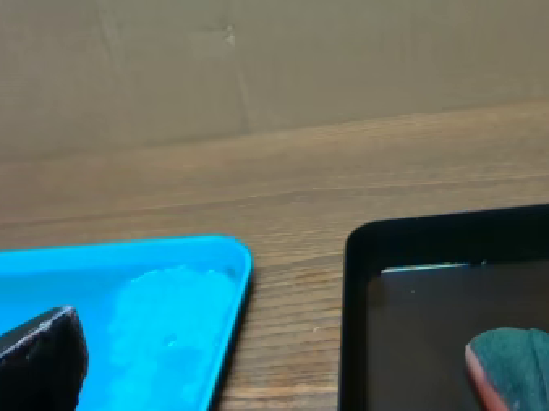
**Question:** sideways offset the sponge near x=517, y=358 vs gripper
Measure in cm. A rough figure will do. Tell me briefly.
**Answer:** My estimate is 9 cm right.

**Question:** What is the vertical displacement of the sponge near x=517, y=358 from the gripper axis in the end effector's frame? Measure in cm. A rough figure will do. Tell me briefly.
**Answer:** The sponge near x=517, y=358 is 14 cm down.

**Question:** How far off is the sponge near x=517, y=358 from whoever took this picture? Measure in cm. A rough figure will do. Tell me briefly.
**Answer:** It's 26 cm away.

